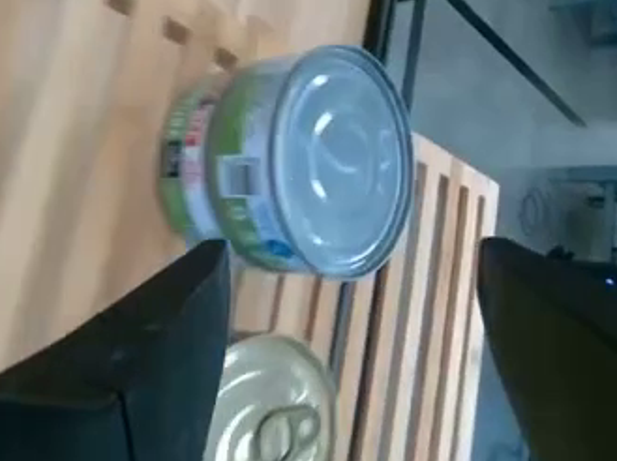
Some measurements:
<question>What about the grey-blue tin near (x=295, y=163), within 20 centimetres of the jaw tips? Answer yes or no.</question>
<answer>yes</answer>
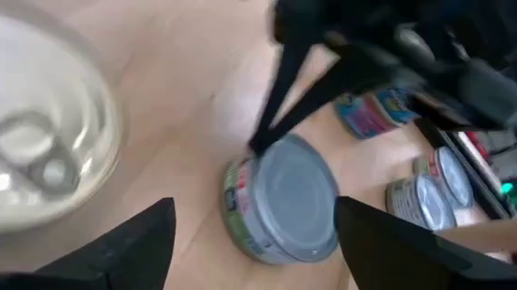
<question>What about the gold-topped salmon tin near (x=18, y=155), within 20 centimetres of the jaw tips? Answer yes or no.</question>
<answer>yes</answer>
